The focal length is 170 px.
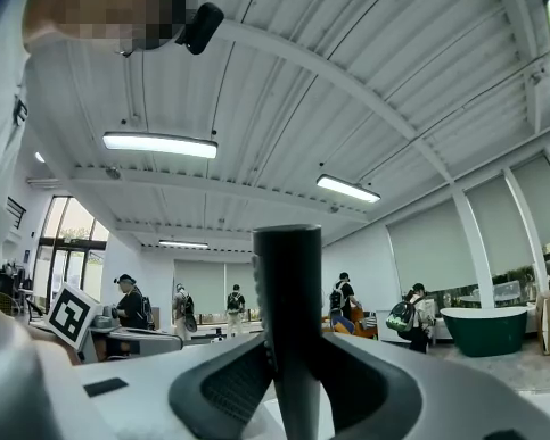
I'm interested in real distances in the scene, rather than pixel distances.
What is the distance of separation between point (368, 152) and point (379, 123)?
46.9 cm

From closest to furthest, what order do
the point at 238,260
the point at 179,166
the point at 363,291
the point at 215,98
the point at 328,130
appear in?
the point at 215,98 → the point at 328,130 → the point at 179,166 → the point at 363,291 → the point at 238,260

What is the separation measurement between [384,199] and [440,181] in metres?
1.106

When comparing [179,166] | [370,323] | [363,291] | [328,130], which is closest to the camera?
[328,130]

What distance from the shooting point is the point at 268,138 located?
6.260 feet

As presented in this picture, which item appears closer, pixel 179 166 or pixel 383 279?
pixel 179 166

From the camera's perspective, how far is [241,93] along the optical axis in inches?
56.59

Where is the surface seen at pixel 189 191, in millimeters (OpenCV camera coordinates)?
(-1373, -478, 2707)

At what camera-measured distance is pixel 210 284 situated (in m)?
5.161

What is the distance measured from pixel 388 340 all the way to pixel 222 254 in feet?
16.709

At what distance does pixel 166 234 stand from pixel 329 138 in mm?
3756

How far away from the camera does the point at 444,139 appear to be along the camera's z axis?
61.17 inches

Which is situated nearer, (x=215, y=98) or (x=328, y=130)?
(x=215, y=98)

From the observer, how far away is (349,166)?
2.284 m

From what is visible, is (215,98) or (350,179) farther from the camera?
(350,179)

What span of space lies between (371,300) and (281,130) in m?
3.792

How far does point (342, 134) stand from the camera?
1814 millimetres

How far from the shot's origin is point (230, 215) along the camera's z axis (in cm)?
352.3

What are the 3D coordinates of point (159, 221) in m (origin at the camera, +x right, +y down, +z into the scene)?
(-2.503, -0.039, 3.492)

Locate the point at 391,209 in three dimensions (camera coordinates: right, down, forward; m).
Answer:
(2.320, -0.273, 3.014)

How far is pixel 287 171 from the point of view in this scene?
2412 millimetres

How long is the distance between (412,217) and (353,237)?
1.598 meters

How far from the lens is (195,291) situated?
16.156ft
